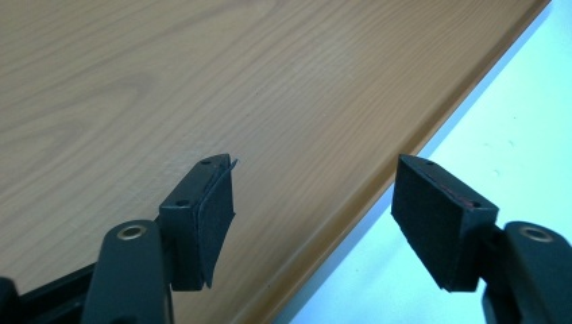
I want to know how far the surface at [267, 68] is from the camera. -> about 0.162 m
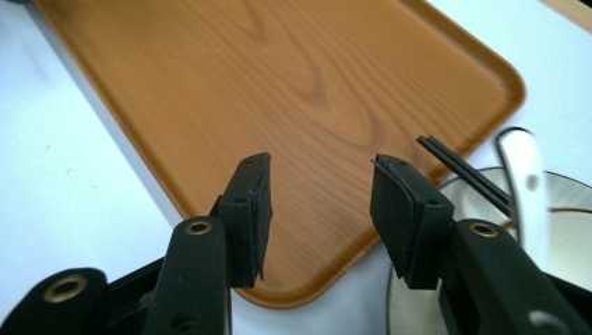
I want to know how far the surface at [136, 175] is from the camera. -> about 0.179 m
